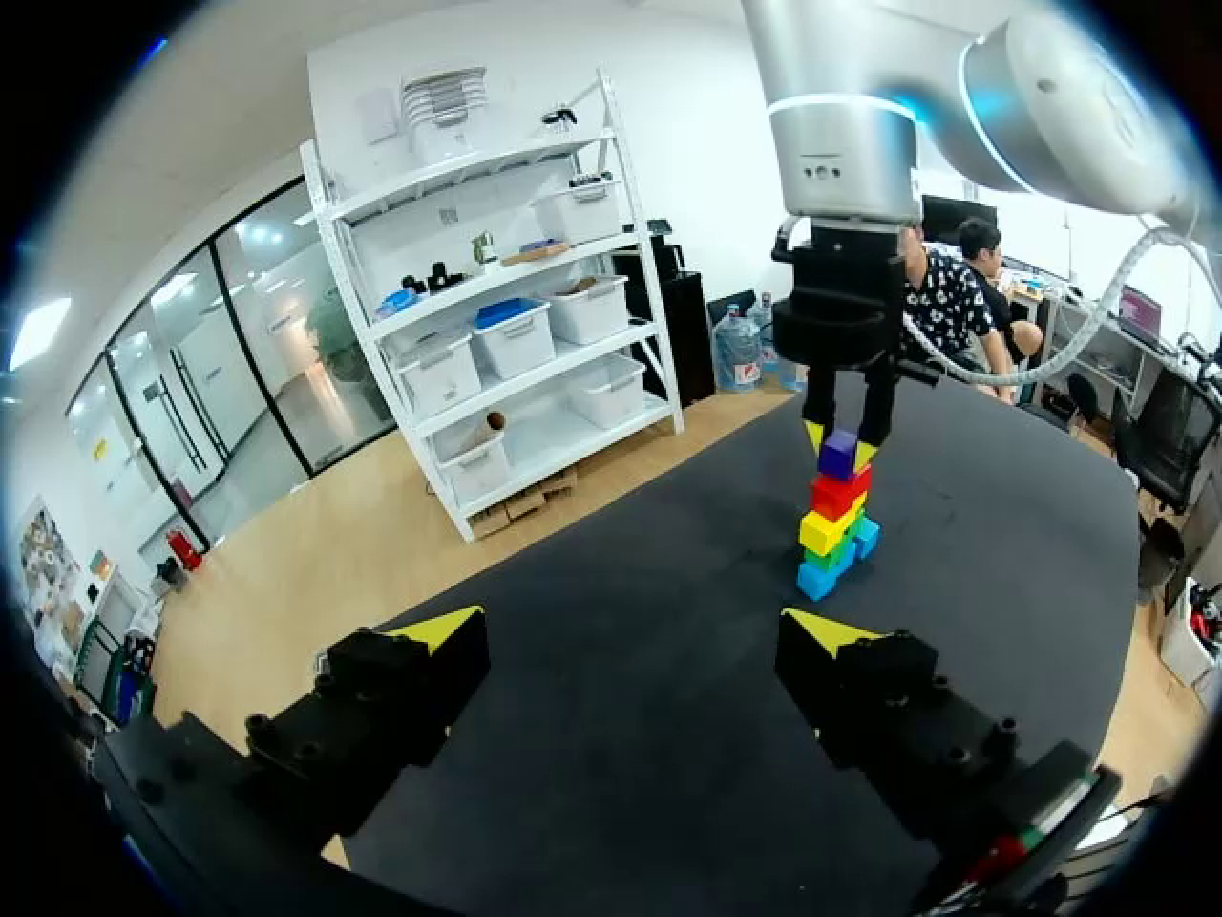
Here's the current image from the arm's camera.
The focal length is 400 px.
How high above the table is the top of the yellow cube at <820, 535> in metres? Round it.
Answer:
0.09 m
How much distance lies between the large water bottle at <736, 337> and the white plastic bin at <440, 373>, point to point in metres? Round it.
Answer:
1.42 m
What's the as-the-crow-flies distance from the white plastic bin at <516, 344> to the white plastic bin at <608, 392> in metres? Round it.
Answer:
0.46 m
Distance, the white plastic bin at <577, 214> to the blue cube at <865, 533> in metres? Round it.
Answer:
1.39 m
